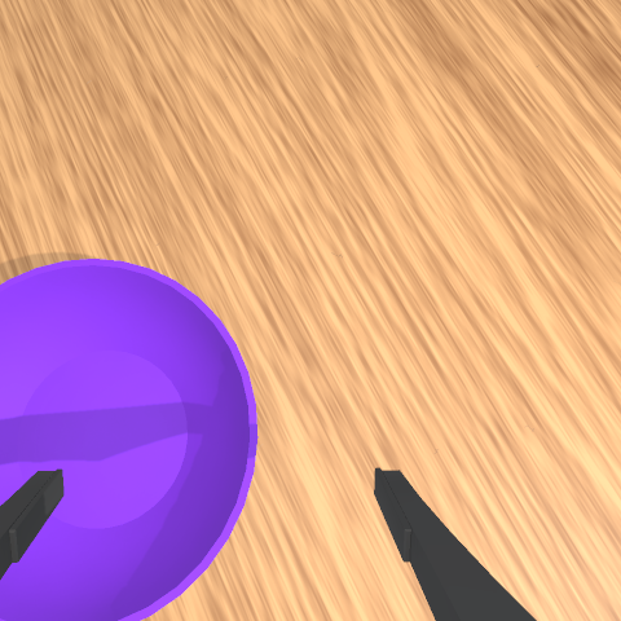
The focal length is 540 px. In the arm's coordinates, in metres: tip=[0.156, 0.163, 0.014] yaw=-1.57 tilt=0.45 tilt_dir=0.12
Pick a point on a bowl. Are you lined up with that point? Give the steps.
Bowl: at (93, 413)
Spot straight below the gripper: (235, 476)
Error right in the image ≈ -0.066 m
Error up in the image ≈ 0.027 m
Image right, in the arm's axes = (cos(yaw), sin(yaw)) = (cos(-1.57), sin(-1.57)) = (0.001, -1.000)
Image up, in the arm's axes = (-sin(yaw), cos(yaw)) = (1.000, 0.001)
Move = error right · image right + error up · image up = -0.066 · (0.001, -1.000) + 0.027 · (1.000, 0.001) = (0.027, 0.066) m
New position = tip + move = (0.156, 0.163) + (0.027, 0.066) = (0.183, 0.229) m
Distance to move = √(0.027² + 0.066²) = 0.071 m
Lined up (within 0.02 m)? 0.071 ≥ 0.02, so no
